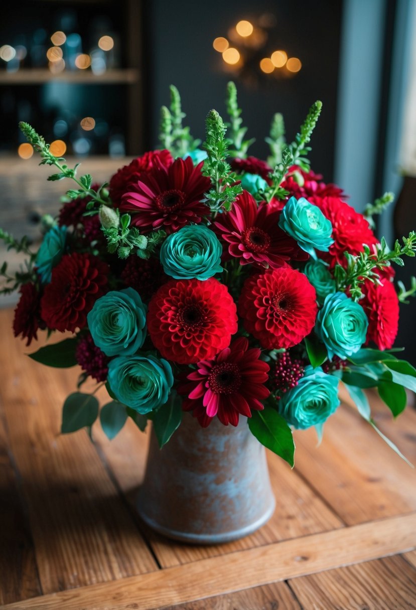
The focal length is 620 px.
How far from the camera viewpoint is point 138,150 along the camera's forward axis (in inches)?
118

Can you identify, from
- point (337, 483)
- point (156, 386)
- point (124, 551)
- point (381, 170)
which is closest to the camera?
point (156, 386)

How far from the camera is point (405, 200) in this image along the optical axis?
4.29ft

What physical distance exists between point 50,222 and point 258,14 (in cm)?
229

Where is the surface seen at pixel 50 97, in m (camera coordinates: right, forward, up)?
(-0.78, 3.06, 1.03)

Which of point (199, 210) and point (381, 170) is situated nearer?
point (199, 210)

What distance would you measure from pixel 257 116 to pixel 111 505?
2.38 meters

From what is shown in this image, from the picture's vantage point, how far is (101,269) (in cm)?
72

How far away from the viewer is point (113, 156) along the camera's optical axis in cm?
295

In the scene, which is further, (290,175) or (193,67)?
(193,67)

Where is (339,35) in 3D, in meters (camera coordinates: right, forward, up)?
(0.55, 2.56, 1.12)

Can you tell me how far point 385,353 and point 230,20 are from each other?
2.46 metres

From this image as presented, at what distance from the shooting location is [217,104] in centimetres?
291

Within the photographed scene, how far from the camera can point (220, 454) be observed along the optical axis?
2.59 feet

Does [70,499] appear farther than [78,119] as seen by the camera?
No

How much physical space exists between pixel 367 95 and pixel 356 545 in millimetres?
2205

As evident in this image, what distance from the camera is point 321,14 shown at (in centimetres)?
266

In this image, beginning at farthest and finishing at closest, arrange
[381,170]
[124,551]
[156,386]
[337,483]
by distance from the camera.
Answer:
[381,170]
[337,483]
[124,551]
[156,386]

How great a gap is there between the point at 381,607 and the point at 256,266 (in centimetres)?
42

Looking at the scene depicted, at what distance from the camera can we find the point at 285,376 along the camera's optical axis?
2.33 feet

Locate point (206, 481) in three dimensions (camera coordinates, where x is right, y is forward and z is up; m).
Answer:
(0.00, 0.80, -0.23)

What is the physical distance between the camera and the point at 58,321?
710 millimetres

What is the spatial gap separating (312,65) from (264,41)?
0.25m
